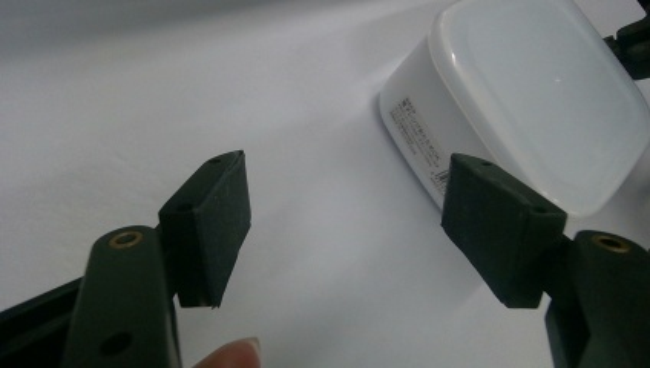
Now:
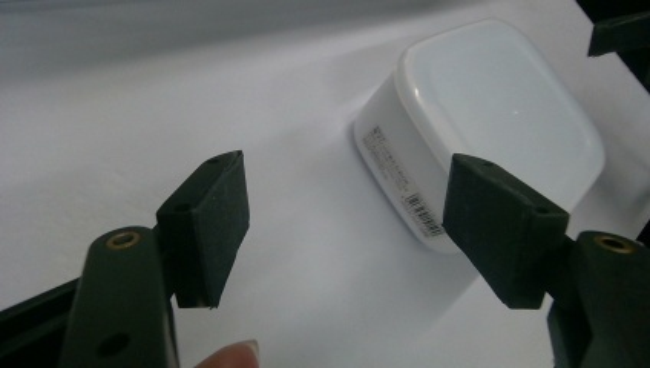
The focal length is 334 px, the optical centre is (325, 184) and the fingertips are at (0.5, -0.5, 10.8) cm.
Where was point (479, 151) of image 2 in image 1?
[520, 121]
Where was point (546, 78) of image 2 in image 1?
[590, 42]
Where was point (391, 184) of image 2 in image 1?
[420, 160]
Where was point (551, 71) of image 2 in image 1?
[595, 33]
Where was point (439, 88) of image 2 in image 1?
[477, 52]
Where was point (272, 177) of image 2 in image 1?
[285, 158]
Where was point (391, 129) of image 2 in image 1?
[423, 100]
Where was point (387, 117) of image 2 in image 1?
[418, 86]
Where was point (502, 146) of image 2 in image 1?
[544, 116]
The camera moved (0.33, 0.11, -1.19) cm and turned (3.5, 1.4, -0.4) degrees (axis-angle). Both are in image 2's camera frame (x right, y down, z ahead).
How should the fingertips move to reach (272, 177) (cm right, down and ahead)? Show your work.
In image 1: (285, 158)
Lens distortion: small
Corrected for the turn = (285, 158) rotated by (-3.5, -1.4, 0.4) degrees = (277, 178)
Shift in x = 277 - 272 = 5 px, too small to triangulate
Depth: about 17.9 cm
Right of the camera = (x - centre x) * depth / focal length = (272 - 325) * 17.9 / 334 = -2.8 cm
Down from the camera = (y - centre y) * depth / focal length = (177 - 184) * 17.9 / 334 = -0.4 cm
From the fingertips = (right, down, depth) - fingertips = (-2.8, -0.4, 17.9) - (0.5, -0.5, 10.8) = (-3.3, 0.1, 7.1) cm
If I closed now, would that point be between the fingertips? no
